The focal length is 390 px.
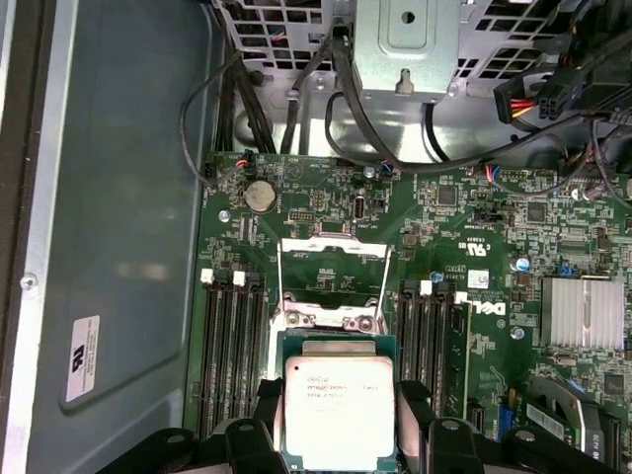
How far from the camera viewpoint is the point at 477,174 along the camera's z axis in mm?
257

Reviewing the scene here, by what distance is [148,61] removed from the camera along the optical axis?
0.589 feet

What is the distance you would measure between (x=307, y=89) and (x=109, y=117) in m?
0.160

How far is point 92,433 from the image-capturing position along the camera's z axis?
0.521ft

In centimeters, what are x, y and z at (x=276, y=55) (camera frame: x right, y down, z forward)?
(-2.6, -12.3, 25.6)

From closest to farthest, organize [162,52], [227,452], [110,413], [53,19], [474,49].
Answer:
[227,452] < [53,19] < [110,413] < [162,52] < [474,49]

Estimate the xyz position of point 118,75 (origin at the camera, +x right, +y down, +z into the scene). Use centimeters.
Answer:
(-7.9, -6.7, 15.5)

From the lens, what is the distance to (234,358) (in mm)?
252

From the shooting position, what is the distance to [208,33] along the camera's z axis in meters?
0.260

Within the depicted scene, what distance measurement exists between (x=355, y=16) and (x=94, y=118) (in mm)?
126

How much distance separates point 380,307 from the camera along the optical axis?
252 millimetres

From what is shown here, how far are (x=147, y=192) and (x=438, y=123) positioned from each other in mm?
196

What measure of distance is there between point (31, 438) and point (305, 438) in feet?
0.287

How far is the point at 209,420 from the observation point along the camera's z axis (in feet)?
0.823

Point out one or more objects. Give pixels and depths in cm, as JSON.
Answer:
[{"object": "cpu cover", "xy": [334, 280], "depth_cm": 25.6}]

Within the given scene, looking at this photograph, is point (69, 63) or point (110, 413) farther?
point (110, 413)

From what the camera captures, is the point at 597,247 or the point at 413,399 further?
the point at 597,247

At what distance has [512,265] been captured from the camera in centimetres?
25.1
